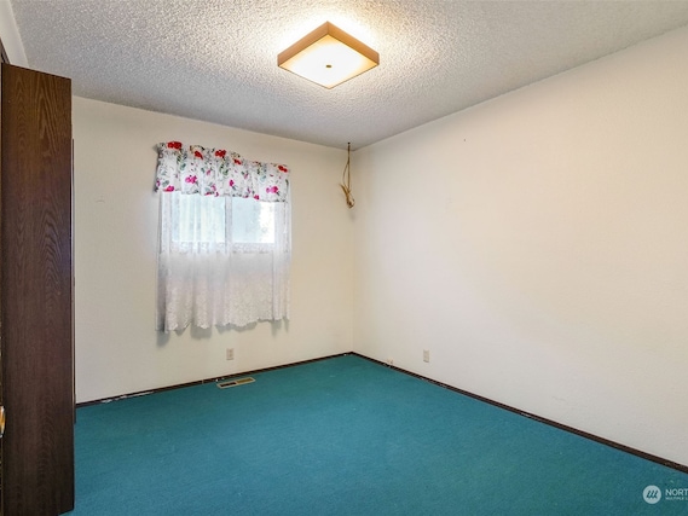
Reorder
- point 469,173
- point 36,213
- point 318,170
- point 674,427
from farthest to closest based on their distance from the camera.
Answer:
point 318,170, point 469,173, point 674,427, point 36,213

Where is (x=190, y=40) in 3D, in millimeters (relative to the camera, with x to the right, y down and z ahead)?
(-911, -1289, 2245)

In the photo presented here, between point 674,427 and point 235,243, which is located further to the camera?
point 235,243

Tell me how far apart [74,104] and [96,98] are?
0.55 ft

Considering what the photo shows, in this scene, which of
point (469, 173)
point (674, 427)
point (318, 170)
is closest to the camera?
point (674, 427)

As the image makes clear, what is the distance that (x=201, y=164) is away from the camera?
3.53 metres

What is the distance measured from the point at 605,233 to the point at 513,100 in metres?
1.25

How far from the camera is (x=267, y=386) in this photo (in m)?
3.52

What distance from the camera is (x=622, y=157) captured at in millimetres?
2356

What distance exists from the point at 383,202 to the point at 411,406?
215 centimetres

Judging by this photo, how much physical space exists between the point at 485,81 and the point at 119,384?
3816 millimetres

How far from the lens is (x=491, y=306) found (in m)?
3.11

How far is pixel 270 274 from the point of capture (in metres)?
4.00

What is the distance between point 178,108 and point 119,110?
0.48 m

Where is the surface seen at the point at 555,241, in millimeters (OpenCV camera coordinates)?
(1515, -121, 2702)

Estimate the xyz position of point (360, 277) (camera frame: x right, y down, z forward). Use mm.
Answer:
(202, 234, 4550)

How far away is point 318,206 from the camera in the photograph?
4.39 m

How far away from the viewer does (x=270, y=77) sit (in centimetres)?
270

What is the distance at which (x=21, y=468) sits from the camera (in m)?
1.70

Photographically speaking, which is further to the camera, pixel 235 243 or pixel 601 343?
pixel 235 243

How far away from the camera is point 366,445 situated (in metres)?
2.43

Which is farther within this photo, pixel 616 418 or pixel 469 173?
pixel 469 173

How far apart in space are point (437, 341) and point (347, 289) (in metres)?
1.41
